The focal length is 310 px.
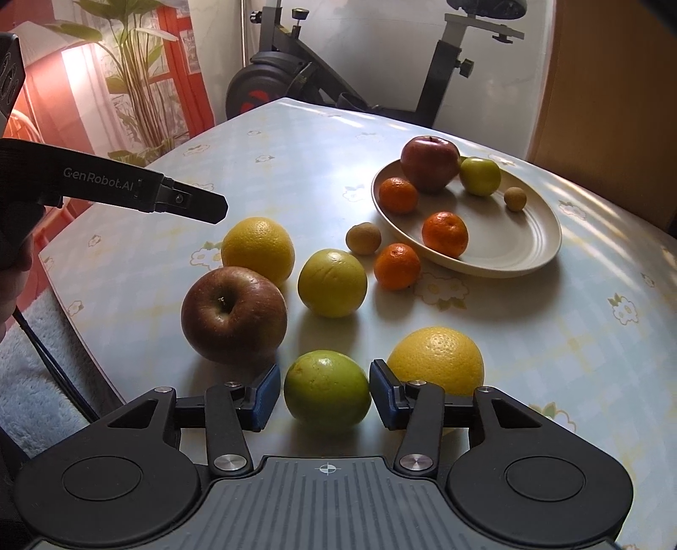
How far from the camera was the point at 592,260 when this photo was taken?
252mm

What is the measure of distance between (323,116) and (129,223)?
0.380 metres

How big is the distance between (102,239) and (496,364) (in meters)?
0.439

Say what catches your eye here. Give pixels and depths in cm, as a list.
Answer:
- large yellow orange [436,360]: 15.3 cm
- yellow-green fruit [332,284]: 20.2 cm
- tangerine [397,267]: 22.3 cm
- green fruit [327,391]: 12.9 cm
- cream oval plate [529,250]: 25.3 cm
- small brown fruit [363,238]: 25.6 cm

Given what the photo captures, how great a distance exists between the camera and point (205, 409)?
0.082 m

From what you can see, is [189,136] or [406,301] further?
[189,136]

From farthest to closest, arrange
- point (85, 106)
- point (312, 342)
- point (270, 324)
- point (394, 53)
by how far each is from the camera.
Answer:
point (394, 53), point (85, 106), point (312, 342), point (270, 324)

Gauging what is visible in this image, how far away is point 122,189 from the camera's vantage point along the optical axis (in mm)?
112

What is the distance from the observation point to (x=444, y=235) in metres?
0.237

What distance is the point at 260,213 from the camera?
12.59 inches

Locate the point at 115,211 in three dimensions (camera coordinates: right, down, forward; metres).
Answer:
(-0.293, -0.119, 0.361)

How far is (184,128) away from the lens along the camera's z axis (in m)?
0.766

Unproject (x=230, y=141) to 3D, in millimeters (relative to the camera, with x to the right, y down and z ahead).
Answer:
(-154, -254, 460)

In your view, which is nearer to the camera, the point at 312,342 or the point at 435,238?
the point at 312,342

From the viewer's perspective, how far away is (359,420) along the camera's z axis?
140mm

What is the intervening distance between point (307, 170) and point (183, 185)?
0.241 metres

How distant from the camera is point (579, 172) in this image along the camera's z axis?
0.375 m

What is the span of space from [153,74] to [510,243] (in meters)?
0.889
